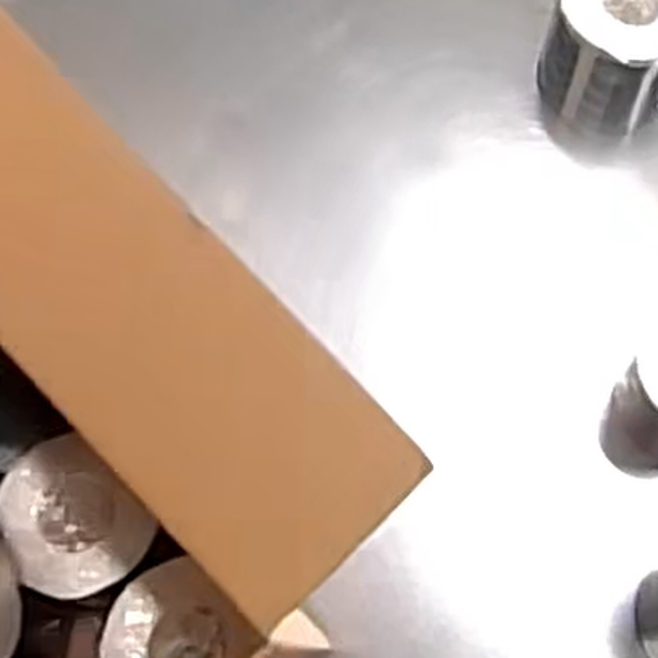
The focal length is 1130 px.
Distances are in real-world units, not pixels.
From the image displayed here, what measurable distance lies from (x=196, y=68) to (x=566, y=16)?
12.44 inches

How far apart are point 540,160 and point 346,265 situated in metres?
0.162

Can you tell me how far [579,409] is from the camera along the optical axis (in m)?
0.795

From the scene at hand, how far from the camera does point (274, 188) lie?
0.874 metres

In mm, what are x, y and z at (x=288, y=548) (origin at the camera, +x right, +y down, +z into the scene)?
(-15, 84, 438)

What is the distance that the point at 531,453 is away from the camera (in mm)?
793

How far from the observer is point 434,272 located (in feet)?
2.728

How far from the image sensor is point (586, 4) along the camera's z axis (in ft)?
2.398

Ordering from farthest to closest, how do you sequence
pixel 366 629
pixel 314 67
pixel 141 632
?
pixel 314 67 → pixel 366 629 → pixel 141 632

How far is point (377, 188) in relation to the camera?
0.849 meters

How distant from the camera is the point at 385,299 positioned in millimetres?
834

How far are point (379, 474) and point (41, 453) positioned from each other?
31.0 centimetres

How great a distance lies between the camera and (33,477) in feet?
2.227

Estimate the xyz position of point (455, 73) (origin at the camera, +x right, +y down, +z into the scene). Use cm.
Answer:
(9.5, -19.1, 84.3)

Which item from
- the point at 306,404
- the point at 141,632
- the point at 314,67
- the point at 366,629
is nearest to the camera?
the point at 306,404

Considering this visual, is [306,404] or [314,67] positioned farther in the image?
[314,67]

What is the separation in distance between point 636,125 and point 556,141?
0.196ft

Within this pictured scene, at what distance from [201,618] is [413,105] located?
406mm

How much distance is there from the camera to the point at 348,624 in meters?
0.758

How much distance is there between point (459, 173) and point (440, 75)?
0.078 meters

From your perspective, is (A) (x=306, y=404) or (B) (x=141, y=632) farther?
(B) (x=141, y=632)

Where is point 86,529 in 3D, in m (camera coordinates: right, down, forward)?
(-0.136, 0.114, 0.671)
